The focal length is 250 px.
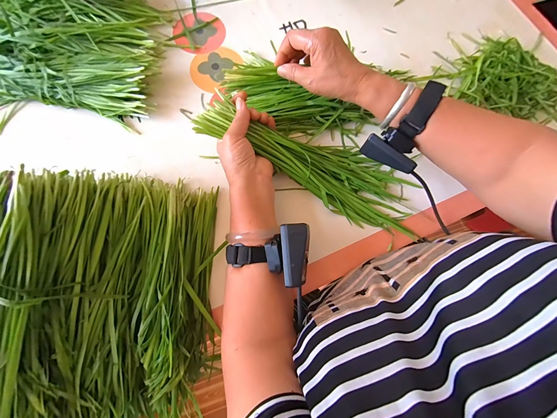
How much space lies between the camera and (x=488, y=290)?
19.3cm

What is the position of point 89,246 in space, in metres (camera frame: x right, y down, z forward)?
(-0.209, 0.041, 0.272)

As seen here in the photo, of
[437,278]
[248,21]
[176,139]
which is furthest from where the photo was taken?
[248,21]

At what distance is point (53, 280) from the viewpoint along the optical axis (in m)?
0.251

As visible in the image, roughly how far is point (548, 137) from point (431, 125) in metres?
0.105

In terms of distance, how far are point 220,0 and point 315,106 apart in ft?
1.046

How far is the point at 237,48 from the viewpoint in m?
0.448

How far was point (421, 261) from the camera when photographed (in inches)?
10.38

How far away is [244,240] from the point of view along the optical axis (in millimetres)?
291

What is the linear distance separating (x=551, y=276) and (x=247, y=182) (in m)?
0.279

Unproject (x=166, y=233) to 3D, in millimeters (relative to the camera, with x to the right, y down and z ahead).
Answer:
(-140, 31, 307)

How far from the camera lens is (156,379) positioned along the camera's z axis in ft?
0.895

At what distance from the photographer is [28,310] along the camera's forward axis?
237mm

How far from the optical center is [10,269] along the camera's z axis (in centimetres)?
22.9

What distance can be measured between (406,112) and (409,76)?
19.7 cm

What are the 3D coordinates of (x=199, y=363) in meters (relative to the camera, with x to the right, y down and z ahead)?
(-0.101, 0.198, 0.316)

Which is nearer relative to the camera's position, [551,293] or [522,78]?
[551,293]

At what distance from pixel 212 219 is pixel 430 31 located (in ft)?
1.749

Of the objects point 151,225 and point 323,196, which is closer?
point 151,225

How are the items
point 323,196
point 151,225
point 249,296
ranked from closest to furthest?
1. point 249,296
2. point 151,225
3. point 323,196

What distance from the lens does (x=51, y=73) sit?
1.243 ft

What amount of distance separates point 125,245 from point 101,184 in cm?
7.6
